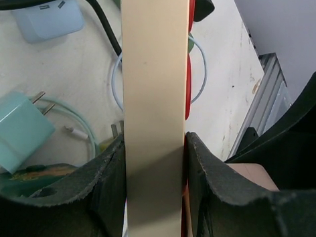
Operator question: is the teal charger near (6, 130) on the right of the gripper? (yes/no) no
What is the forward (approach-axis) distance from the jaw tips to the teal charger near (6, 130)? In centimetres, please. 1.6 cm
